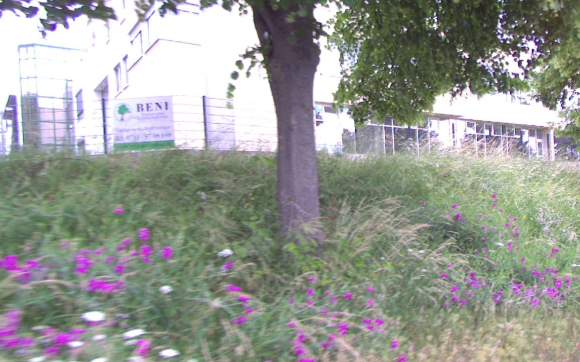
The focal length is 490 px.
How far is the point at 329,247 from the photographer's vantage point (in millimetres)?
5408

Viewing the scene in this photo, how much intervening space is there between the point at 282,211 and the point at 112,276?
187cm

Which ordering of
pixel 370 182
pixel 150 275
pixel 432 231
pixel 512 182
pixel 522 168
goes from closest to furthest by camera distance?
1. pixel 150 275
2. pixel 432 231
3. pixel 370 182
4. pixel 512 182
5. pixel 522 168

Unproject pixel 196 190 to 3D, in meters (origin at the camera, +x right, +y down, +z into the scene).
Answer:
(-1.27, 0.13, 6.98)

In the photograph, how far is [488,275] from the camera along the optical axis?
5838 millimetres

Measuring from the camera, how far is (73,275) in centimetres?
365

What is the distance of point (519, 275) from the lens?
5.86m

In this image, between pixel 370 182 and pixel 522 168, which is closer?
pixel 370 182

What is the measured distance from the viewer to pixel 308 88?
537 centimetres

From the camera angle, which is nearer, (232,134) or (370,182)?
(232,134)

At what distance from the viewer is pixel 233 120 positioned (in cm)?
752

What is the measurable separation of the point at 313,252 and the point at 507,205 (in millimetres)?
5178

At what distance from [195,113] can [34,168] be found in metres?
12.0

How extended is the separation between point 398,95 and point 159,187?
160 inches

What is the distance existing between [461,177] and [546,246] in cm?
233

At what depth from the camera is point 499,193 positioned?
10027 millimetres

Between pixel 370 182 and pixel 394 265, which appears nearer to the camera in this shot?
pixel 394 265

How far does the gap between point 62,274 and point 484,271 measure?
4.42 m

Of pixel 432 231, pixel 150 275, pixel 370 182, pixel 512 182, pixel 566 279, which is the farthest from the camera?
pixel 512 182

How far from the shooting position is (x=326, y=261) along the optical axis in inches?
188

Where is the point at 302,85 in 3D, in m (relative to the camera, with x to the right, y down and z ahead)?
(0.15, -0.99, 5.35)

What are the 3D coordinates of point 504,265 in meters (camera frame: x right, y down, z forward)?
(2.59, 0.98, 5.65)

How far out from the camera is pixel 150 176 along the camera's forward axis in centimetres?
689
